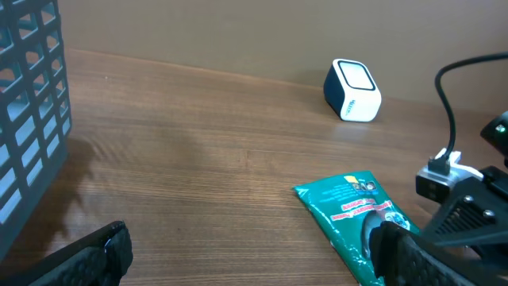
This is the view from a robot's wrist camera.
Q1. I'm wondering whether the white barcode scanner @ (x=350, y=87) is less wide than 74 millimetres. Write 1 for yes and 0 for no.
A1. 0

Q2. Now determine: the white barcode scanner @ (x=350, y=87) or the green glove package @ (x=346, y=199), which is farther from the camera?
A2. The white barcode scanner.

